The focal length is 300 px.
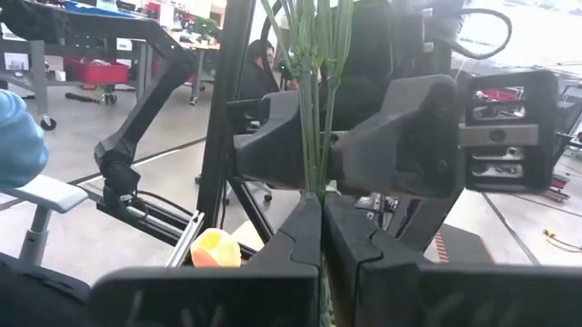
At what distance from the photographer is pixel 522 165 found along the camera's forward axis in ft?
0.467

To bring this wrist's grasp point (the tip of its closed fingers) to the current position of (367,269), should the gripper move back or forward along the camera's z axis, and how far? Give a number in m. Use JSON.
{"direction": "back", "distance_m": 0.051}

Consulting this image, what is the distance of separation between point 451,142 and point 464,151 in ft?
0.056

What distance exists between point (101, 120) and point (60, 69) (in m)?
0.640

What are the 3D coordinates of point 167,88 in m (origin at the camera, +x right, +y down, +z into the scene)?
(-0.269, -0.160, 0.648)

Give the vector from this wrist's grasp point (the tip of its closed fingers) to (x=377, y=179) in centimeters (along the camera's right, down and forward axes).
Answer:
(2.9, -1.0, 2.4)

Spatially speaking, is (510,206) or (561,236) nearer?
(561,236)

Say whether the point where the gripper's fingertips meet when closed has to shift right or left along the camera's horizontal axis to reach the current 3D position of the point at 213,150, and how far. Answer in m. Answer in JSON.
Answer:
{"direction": "left", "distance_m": 0.143}

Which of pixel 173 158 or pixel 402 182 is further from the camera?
pixel 173 158

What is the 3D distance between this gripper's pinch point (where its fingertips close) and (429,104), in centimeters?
7.1

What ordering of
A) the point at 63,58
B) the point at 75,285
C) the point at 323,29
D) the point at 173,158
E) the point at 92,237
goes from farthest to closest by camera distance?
1. the point at 63,58
2. the point at 173,158
3. the point at 92,237
4. the point at 75,285
5. the point at 323,29

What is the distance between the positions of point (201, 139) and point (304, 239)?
11.758ft

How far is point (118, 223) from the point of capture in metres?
1.832

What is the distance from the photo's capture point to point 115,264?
1.534 metres

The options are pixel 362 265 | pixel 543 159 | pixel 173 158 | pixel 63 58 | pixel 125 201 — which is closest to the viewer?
pixel 362 265

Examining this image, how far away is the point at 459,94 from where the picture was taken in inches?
5.28

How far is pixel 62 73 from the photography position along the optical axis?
10.279ft

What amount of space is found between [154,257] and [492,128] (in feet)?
5.973

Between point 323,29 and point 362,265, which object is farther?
point 323,29

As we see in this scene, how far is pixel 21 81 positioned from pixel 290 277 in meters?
4.221

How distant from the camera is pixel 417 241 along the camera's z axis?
1.562 ft

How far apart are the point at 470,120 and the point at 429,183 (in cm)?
4.2

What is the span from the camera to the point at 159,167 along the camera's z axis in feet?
8.637

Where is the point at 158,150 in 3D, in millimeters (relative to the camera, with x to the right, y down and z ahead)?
(-1320, -106, 2958)

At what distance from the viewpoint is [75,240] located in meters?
1.633

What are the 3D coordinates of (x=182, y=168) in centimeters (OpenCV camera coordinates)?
(-98.9, 7.0, 271.0)

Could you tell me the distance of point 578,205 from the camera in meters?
4.078
